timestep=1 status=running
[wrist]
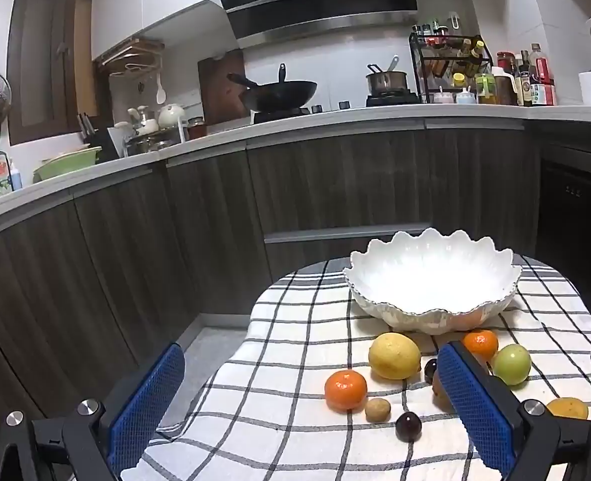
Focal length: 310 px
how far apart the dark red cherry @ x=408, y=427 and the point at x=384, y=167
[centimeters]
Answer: 84.7 centimetres
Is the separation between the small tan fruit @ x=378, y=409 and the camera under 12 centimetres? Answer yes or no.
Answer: no
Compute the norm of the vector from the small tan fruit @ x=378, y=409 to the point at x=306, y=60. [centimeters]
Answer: 159.3 centimetres
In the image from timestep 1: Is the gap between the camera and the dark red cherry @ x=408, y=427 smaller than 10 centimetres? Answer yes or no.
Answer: no
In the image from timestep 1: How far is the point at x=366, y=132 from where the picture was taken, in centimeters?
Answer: 92.7 centimetres
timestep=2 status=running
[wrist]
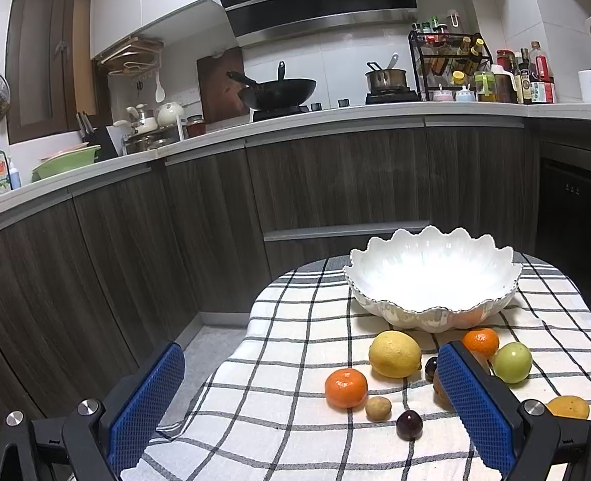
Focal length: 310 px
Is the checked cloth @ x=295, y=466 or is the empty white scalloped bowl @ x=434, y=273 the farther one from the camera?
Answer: the empty white scalloped bowl
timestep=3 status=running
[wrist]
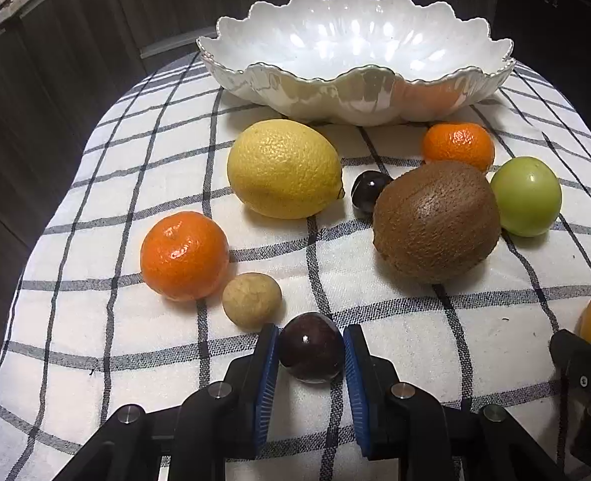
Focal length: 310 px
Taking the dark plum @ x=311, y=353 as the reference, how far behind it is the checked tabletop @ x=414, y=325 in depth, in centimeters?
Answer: 2.7 centimetres
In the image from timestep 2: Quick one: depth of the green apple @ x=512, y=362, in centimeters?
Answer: 25.4 centimetres
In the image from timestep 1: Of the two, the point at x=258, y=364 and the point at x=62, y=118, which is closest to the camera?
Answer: the point at x=258, y=364
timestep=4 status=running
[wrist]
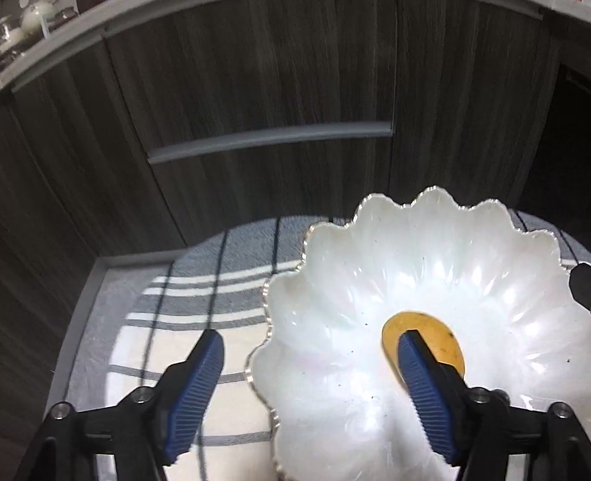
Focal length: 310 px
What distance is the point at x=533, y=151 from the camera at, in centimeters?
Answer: 61.3 centimetres
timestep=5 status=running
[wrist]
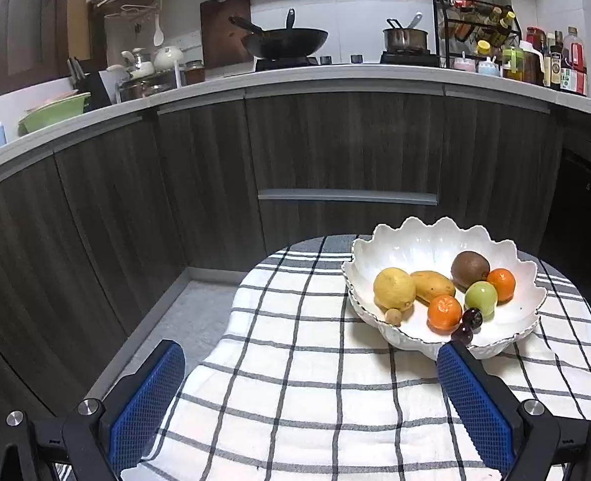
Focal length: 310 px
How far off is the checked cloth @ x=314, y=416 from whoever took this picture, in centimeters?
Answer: 28.2 centimetres
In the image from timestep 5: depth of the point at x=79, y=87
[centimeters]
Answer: 106.7 centimetres
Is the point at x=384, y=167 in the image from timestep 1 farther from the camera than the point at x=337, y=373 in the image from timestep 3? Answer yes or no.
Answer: yes
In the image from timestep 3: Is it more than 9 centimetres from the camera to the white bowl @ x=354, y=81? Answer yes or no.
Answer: yes
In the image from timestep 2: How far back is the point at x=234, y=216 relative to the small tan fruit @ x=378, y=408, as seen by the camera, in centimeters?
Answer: 87.2 centimetres
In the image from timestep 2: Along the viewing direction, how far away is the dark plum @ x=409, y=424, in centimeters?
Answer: 23.6 centimetres
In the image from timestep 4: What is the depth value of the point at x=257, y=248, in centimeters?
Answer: 34.5 centimetres
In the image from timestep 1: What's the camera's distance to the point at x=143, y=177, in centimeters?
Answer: 104.4 centimetres
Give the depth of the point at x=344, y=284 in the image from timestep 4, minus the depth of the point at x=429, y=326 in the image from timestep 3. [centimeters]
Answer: 12.7 centimetres
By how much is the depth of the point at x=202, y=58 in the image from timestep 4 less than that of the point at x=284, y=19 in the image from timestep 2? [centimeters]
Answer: 68.1 centimetres
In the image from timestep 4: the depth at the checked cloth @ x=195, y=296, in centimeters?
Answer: 30.6 centimetres
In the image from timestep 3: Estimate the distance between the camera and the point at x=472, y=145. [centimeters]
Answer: 15.6 centimetres
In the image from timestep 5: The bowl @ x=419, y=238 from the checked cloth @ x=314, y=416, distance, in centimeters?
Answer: 33.9 centimetres
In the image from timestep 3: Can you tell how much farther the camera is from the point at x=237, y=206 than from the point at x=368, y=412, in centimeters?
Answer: 12.5 centimetres
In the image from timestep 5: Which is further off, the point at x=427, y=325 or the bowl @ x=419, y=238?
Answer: the bowl @ x=419, y=238
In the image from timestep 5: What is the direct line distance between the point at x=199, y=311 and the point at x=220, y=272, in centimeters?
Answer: 18.7 centimetres
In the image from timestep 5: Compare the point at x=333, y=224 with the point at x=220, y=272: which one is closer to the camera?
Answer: the point at x=333, y=224
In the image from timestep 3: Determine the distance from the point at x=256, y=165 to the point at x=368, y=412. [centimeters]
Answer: 11.7 centimetres
